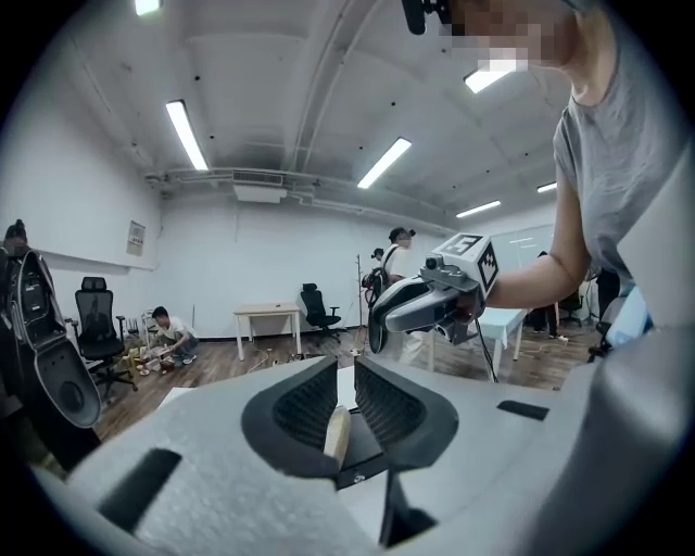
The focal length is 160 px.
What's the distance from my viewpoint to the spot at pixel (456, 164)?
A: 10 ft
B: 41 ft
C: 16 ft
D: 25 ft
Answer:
A: 10 ft
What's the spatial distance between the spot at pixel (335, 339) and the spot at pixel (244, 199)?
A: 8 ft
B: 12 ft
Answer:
B: 12 ft
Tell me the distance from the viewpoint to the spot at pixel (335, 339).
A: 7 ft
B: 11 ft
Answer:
B: 11 ft
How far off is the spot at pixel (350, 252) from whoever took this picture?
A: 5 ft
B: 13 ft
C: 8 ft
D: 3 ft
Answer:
B: 13 ft
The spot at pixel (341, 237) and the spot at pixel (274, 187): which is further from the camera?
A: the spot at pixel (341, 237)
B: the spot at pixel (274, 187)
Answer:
A: the spot at pixel (341, 237)
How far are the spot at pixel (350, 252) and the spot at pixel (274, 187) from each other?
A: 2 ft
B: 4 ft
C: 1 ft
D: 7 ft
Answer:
D: 7 ft
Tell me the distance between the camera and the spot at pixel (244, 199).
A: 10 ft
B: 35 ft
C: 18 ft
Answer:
A: 10 ft
